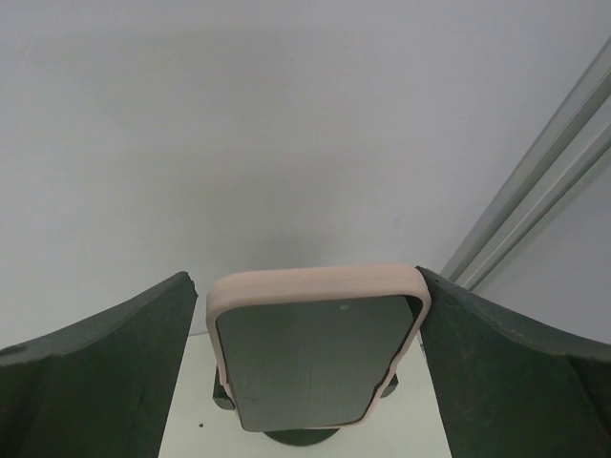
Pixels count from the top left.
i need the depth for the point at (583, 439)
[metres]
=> 0.063
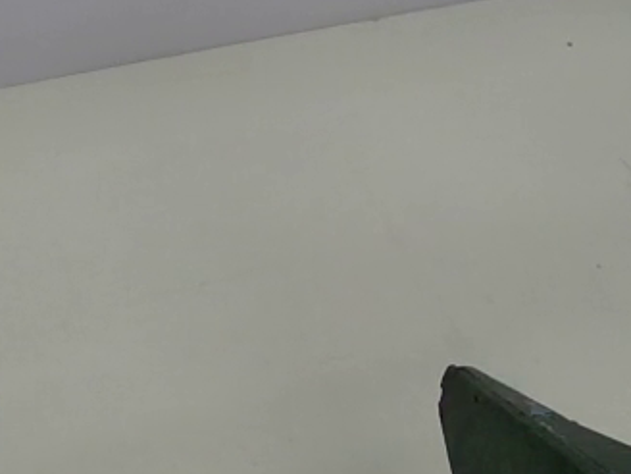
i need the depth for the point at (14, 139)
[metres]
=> 0.602
